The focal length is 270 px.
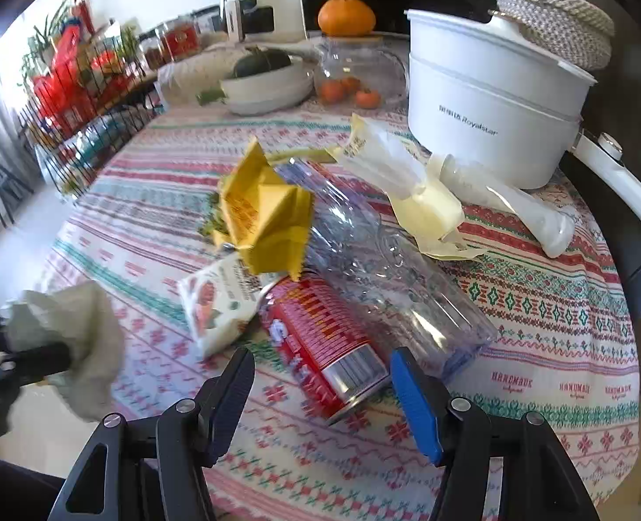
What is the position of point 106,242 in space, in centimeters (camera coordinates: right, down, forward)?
(-26.7, -2.9, 26.0)

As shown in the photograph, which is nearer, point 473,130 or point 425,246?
point 425,246

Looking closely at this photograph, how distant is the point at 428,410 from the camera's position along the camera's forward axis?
0.070 m

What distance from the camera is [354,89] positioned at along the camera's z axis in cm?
36.4

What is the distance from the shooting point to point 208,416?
68mm

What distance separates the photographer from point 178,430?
0.193ft

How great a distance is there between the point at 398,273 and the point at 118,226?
33.1 centimetres

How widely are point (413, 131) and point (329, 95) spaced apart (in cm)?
16.9

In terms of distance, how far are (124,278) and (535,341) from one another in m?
0.380

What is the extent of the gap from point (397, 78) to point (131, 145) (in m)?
0.502

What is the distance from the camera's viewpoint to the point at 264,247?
0.146 meters

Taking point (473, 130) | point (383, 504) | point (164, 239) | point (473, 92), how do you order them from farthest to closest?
point (164, 239) → point (473, 130) → point (473, 92) → point (383, 504)

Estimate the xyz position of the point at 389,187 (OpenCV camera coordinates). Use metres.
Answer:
(0.051, -0.054, 0.190)

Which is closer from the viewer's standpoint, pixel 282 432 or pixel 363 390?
pixel 363 390

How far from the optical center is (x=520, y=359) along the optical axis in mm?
149

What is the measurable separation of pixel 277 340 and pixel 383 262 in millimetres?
75

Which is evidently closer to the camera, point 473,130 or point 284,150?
point 473,130

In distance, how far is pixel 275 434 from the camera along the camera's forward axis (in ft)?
0.472

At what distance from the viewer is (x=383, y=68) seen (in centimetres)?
31.8

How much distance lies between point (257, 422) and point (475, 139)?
12.02 inches

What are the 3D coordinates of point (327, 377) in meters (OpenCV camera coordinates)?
(0.003, 0.056, 0.121)

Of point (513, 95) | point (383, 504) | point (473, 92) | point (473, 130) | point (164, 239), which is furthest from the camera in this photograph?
point (164, 239)

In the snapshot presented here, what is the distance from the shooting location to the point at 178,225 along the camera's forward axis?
0.261 meters
